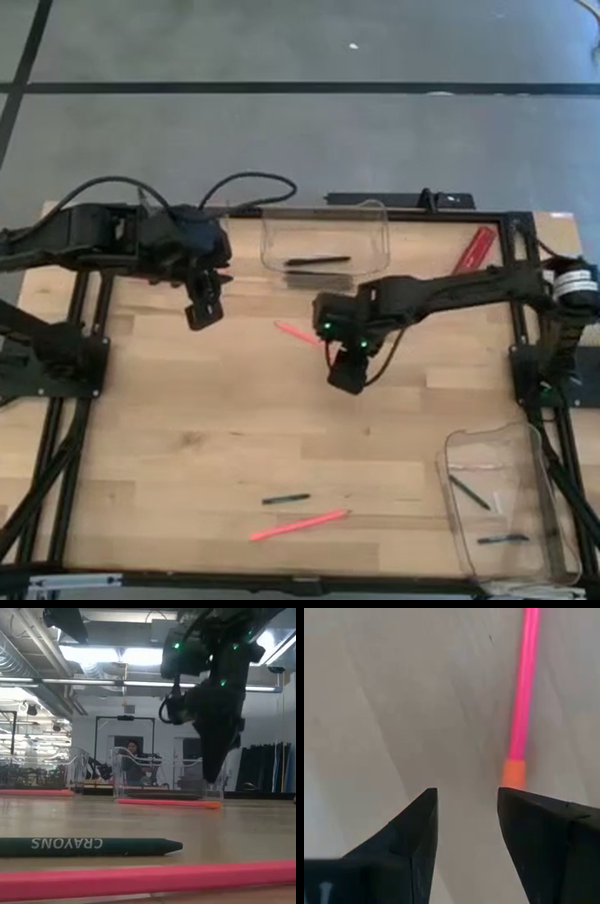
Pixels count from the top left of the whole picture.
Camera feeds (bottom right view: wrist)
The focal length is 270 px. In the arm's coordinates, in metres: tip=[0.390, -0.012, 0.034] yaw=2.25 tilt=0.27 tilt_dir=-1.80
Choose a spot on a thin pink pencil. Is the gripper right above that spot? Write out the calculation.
Thin pink pencil: at (522, 698)
Going straight down, the gripper lands at: (479, 776)
Gap right in the image: about 0.021 m
Gap up in the image: about 0.043 m
Image right, in the arm's axes = (cos(yaw), sin(yaw)) = (cos(2.25), sin(2.25)) = (-0.628, 0.778)
Image up, in the arm's axes = (-sin(yaw), cos(yaw)) = (-0.778, -0.628)
Move = gap right * image right + gap up * image up = 0.021 * (-0.628, 0.778) + 0.043 * (-0.778, -0.628) = (-0.047, -0.011) m
Goal = tip + move = (0.390, -0.012) + (-0.047, -0.011) = (0.343, -0.023) m
Length of the move = sqrt((-0.047)^2 + (-0.011)^2) = 0.048 m
Lined up (within 0.02 m)? 0.048 >= 0.02, so no
